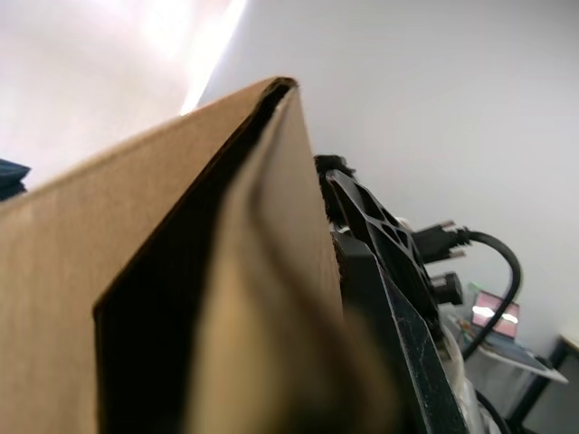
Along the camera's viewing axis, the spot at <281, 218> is 7 cm out.
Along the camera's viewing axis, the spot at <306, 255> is 7 cm out.
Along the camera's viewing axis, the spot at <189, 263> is 6 cm out.
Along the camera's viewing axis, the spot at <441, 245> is 18 cm out.
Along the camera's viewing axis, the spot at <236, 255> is 6 cm out.
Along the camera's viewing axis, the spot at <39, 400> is 6 cm out.
